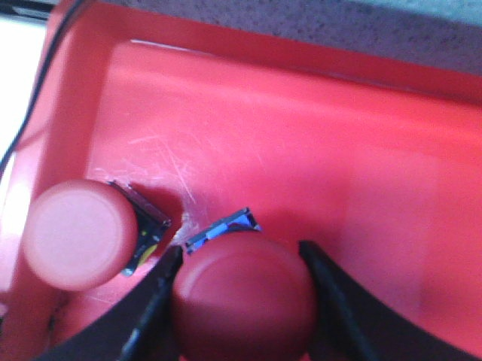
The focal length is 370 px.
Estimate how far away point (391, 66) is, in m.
0.193
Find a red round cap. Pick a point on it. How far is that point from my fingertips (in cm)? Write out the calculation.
Where the fingertips would meet: pixel (245, 272), depth ≈ 11.7 cm
Red round cap: pixel (80, 227), depth ≈ 12.8 cm
Ahead = object depth - fingertip depth = 12.8 - 11.7 = 1.1 cm
Right of the fingertips ≈ -5.7 cm
Down from the fingertips ≈ -1.3 cm
Total distance = √(ahead² + right² + down²) = √(1.1² + (-5.7)² + (-1.3)²) = 5.9 cm
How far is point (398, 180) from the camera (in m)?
0.217
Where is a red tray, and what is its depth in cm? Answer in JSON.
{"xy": [220, 120], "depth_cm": 21.4}
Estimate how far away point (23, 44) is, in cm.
21.2
